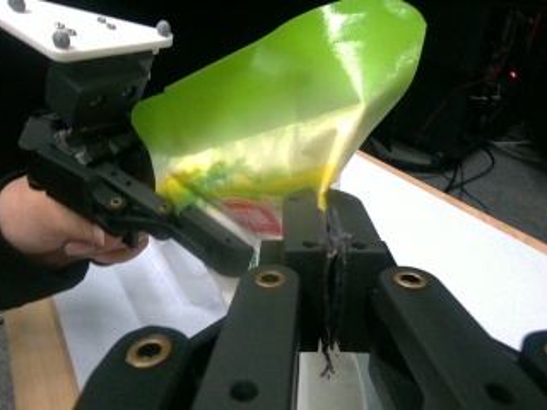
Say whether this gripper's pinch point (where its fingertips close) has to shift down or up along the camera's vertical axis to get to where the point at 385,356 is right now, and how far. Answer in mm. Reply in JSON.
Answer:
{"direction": "down", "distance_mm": 23}

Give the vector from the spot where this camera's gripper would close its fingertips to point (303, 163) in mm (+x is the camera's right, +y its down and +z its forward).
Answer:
(0, -22, 25)

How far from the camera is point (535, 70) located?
5.789 ft

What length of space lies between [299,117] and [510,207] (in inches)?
64.75

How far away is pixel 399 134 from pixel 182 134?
163.6 centimetres

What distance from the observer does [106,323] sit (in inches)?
15.90

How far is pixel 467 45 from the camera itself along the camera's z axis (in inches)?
55.04

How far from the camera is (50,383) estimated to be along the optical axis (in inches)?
14.44

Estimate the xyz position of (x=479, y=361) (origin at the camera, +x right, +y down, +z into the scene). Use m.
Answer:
(0.029, 0.022, 0.051)

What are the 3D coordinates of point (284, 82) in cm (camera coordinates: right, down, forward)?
(0.4, -4.8, 14.5)

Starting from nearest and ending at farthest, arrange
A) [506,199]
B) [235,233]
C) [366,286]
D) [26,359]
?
1. [366,286]
2. [235,233]
3. [26,359]
4. [506,199]

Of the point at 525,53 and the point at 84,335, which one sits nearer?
the point at 84,335

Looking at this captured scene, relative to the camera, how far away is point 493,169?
5.574ft

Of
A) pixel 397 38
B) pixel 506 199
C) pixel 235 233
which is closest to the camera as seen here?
pixel 397 38

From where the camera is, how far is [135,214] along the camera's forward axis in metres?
0.177

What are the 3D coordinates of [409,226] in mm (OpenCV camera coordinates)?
(184, 29, 497)

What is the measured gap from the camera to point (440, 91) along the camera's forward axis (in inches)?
59.55

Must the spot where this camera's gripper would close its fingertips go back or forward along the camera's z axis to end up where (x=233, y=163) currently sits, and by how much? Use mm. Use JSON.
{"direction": "forward", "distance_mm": 53}

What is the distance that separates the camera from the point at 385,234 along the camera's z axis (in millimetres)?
486

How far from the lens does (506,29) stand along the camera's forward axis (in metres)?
1.567

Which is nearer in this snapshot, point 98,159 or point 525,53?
point 98,159

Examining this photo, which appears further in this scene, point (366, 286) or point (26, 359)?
point (26, 359)

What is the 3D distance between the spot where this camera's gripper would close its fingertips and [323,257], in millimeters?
33

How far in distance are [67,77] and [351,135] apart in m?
0.134

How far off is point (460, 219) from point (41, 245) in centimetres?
48.1

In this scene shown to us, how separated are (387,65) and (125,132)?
0.148 m

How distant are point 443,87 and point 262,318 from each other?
1.676 meters
